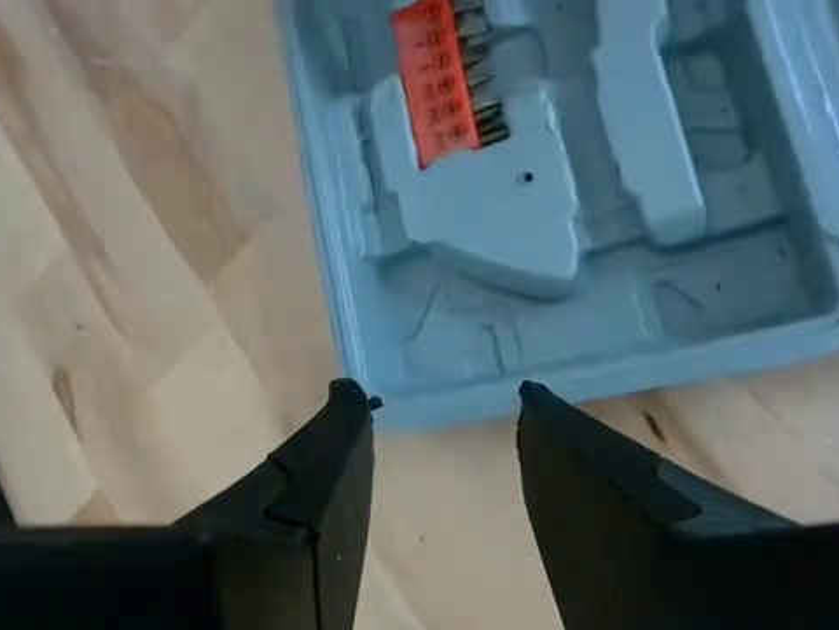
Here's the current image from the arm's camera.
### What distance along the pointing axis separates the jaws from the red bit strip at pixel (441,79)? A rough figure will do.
About 0.08 metres.

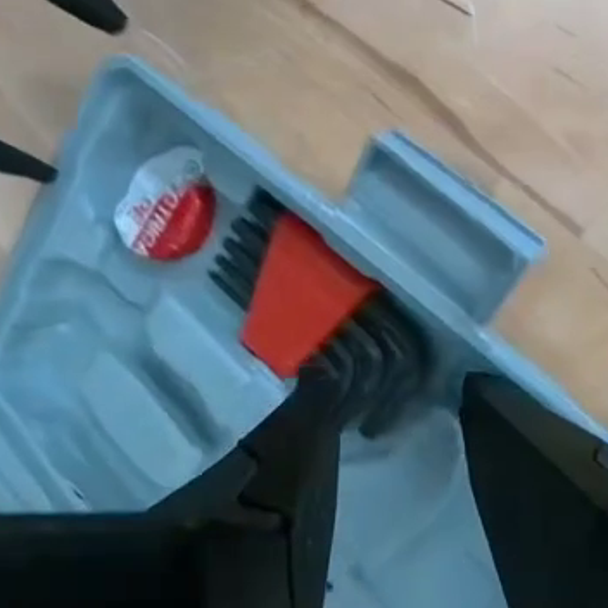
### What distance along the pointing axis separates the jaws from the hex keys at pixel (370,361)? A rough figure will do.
About 0.02 metres.

